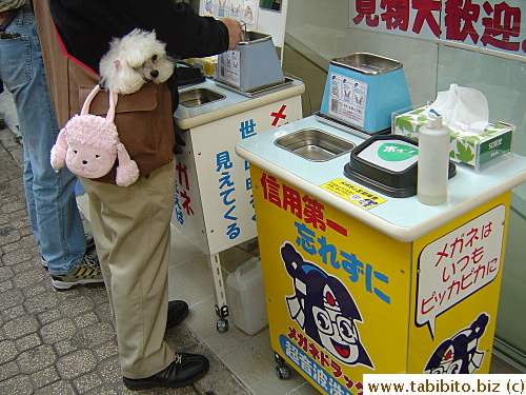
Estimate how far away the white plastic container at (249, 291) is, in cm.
250.4
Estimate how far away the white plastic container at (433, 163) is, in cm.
142.2
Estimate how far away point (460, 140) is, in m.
1.623
